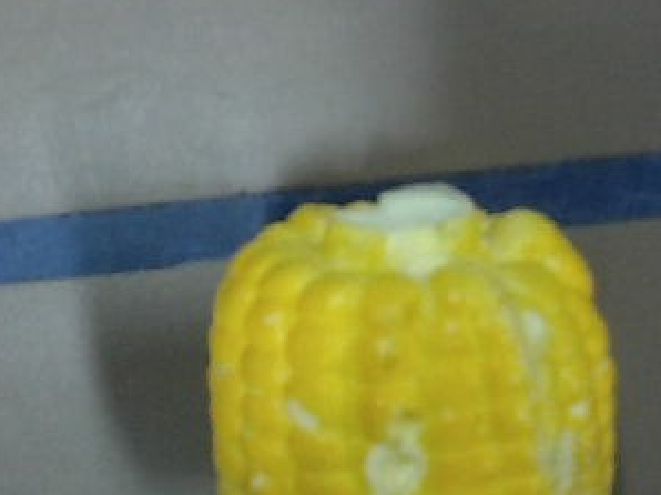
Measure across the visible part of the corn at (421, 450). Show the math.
Actual size ≈ 4.9 cm
Endpoints: (214, 450), (613, 450)
Apparent size = 613 - 214 = 399 px
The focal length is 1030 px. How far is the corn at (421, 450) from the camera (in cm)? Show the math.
Distance = focal length × actual size / apparent size = 1030 × 4.9 / 399 = 12.6 cm
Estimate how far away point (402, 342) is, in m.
0.118
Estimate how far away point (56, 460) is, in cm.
16.6
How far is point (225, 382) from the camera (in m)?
0.126
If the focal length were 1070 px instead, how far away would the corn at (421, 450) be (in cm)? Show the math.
Distance = focal length × actual size / apparent size = 1070 × 4.9 / 399 = 13.1 cm
